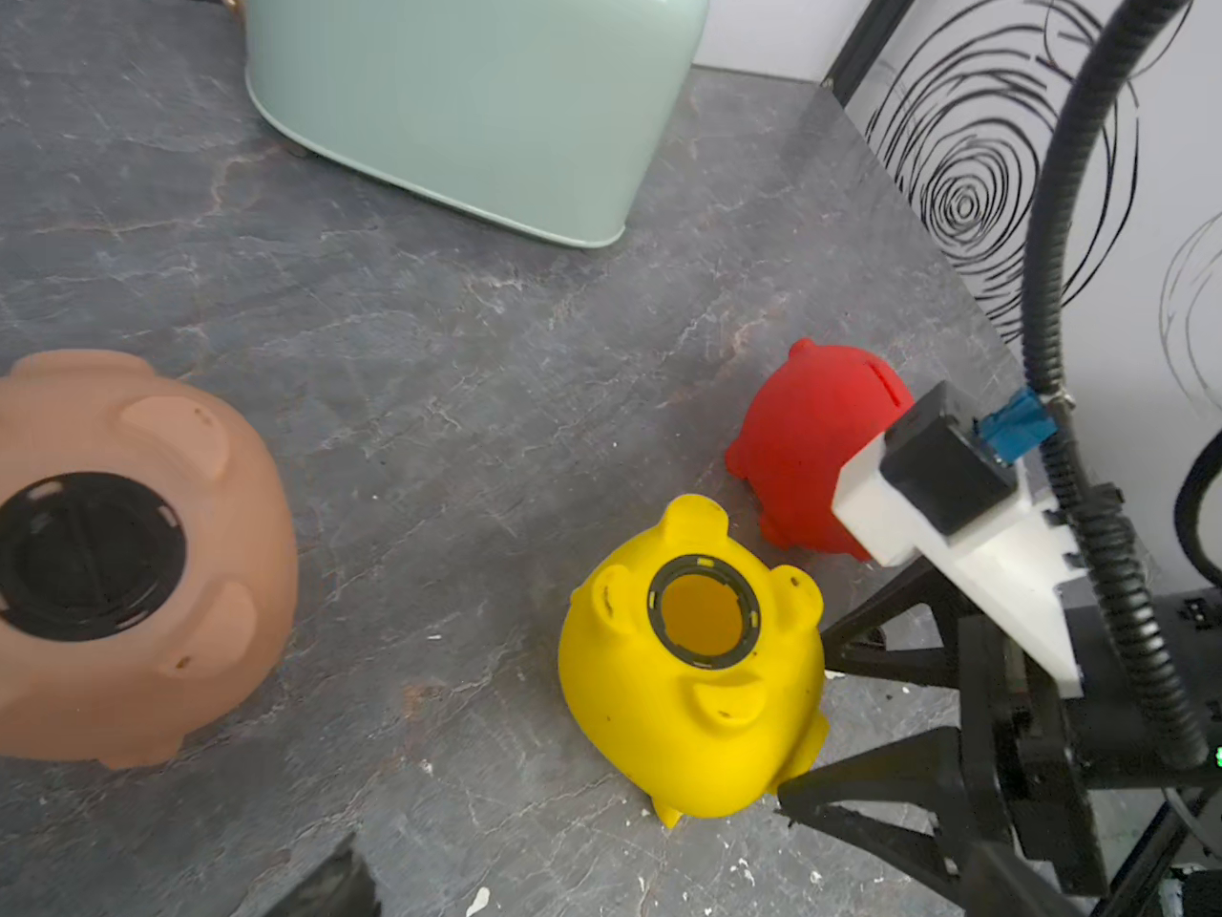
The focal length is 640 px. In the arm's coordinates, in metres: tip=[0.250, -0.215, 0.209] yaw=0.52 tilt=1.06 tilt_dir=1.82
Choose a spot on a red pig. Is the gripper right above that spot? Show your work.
Red pig: at (809, 447)
Where the gripper would land: (445, 898)
Error right in the image ≈ 0.146 m
Error up in the image ≈ 0.198 m
Image right, in the arm's axes = (cos(yaw), sin(yaw)) = (cos(0.52), sin(0.52)) = (0.868, 0.497)
Image up, in the arm's axes = (-sin(yaw), cos(yaw)) = (-0.497, 0.868)
Move = error right × image right + error up × image up = 0.146 × (0.868, 0.497) + 0.198 × (-0.497, 0.868) = (0.028, 0.244) m
Target = tip + move = (0.250, -0.215) + (0.028, 0.244) = (0.278, 0.029) m
Distance to move = √(0.028² + 0.244²) = 0.246 m
Lined up (within 0.02 m)? 0.246 ≥ 0.02, so no
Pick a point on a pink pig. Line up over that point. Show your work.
Pink pig: at (74, 565)
Where the gripper would land: (445, 898)
Error right in the image ≈ -0.124 m
Error up in the image ≈ 0.072 m
Image right, in the arm's axes = (cos(yaw), sin(yaw)) = (cos(0.52), sin(0.52)) = (0.868, 0.497)
Image up, in the arm's axes = (-sin(yaw), cos(yaw)) = (-0.497, 0.868)
Move = error right × image right + error up × image up = -0.124 × (0.868, 0.497) + 0.072 × (-0.497, 0.868) = (-0.143, 0.001) m
Target = tip + move = (0.250, -0.215) + (-0.143, 0.001) = (0.107, -0.214) m
Distance to move = √((-0.143)² + 0.001²) = 0.143 m
Already lined up (within 0.02 m)? 0.143 ≥ 0.02, so no
